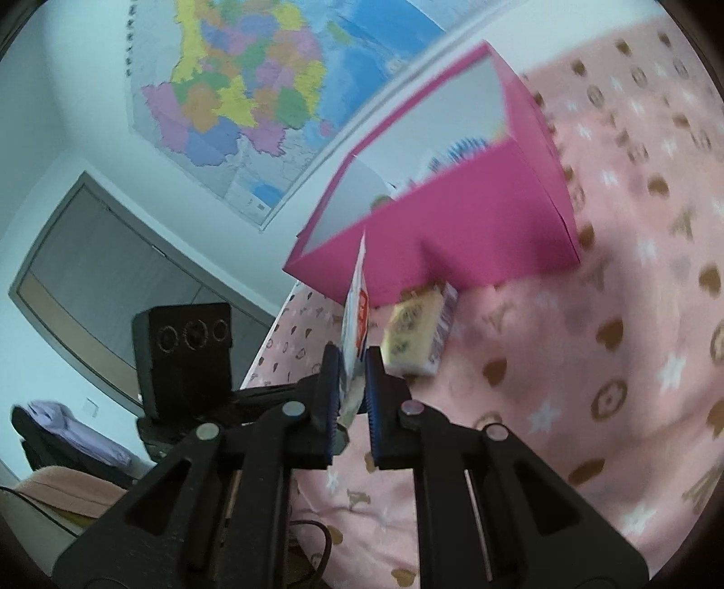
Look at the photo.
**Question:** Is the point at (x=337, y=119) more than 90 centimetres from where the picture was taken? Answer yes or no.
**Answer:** No.

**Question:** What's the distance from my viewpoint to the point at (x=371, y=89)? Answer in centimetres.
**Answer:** The depth is 34.5 centimetres.

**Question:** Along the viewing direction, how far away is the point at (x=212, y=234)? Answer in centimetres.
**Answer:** Approximately 111.3 centimetres.

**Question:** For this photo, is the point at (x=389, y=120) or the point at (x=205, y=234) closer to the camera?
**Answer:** The point at (x=389, y=120) is closer to the camera.

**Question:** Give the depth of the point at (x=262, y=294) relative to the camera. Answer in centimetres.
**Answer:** It's roughly 153.1 centimetres from the lens.

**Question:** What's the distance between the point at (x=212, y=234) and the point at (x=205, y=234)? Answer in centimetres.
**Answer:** Approximately 7.5 centimetres.

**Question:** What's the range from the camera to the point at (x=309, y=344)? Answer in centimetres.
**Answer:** 40.7 centimetres from the camera.

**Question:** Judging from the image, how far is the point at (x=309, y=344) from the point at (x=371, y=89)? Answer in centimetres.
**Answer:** I get 39.7 centimetres.

